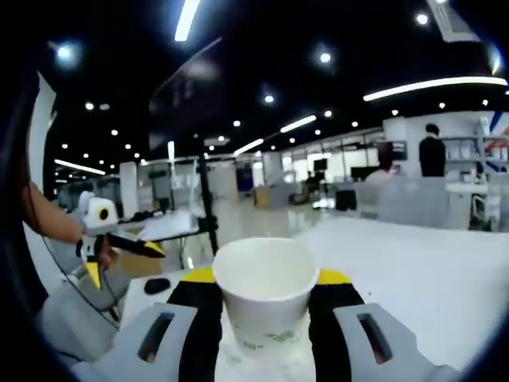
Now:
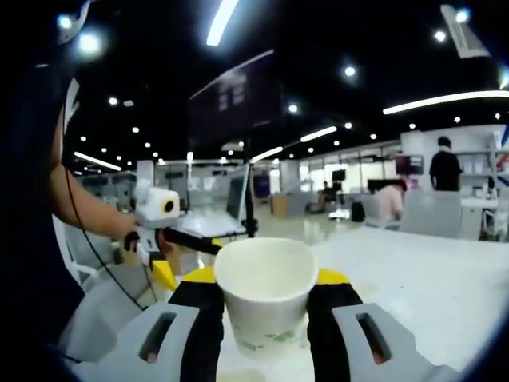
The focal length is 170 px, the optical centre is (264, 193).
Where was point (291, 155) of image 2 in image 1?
[272, 146]
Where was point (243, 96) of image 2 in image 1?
[195, 88]
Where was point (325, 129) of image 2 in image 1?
[305, 119]
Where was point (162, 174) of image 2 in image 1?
[146, 175]
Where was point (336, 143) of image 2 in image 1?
[317, 132]
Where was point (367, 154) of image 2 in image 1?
[349, 142]
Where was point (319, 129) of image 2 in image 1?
[298, 119]
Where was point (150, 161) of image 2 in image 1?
[132, 163]
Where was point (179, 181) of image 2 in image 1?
[162, 181]
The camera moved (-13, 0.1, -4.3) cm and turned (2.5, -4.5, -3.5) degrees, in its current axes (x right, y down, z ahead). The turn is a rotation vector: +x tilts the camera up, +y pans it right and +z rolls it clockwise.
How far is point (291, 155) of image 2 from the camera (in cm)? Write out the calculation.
In image 1: (272, 146)
Lens distortion: small
Without the rotation = (272, 146) rotated by (-2.5, 4.5, 3.5) degrees = (288, 155)
Shift in x = 288 − 291 = -3 px, too small to triangulate
Depth ≈ 627.3 cm
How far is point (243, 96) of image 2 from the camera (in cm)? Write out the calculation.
In image 1: (195, 88)
Lens distortion: too large to triangulate
Depth ≈ 60.9 cm
